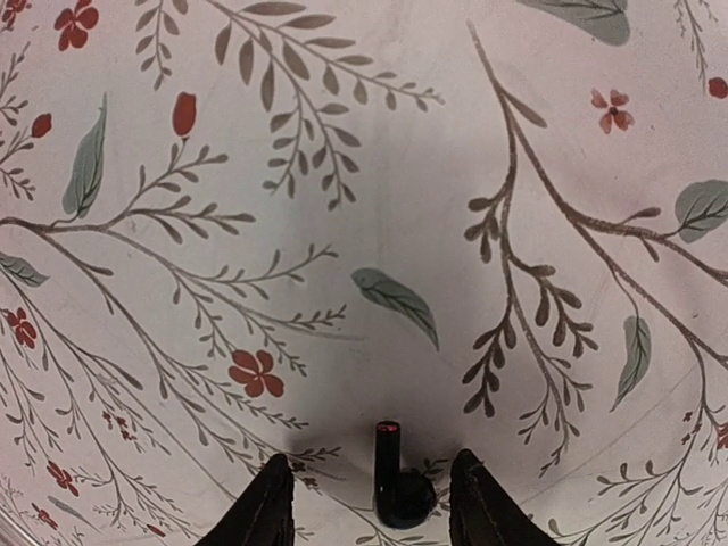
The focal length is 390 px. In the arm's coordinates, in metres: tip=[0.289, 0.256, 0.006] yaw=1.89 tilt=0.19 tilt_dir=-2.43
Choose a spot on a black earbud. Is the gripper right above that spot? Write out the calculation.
Black earbud: at (395, 488)
Where the gripper would land: (370, 469)
Gap right in the picture ≈ 0.006 m
Gap up in the picture ≈ -0.004 m
Picture right, in the arm's axes = (cos(yaw), sin(yaw)) = (cos(1.89), sin(1.89)) = (-0.314, 0.949)
Picture up, in the arm's axes = (-sin(yaw), cos(yaw)) = (-0.949, -0.314)
Move = gap right · picture right + gap up · picture up = 0.006 · (-0.314, 0.949) + (-0.004) · (-0.949, -0.314) = (0.002, 0.007) m
Goal = tip + move = (0.289, 0.256) + (0.002, 0.007) = (0.291, 0.263) m
Length of the move = √(0.002² + 0.007²) = 0.007 m
Lined up (within 0.02 m)? 0.007 < 0.02, so yes
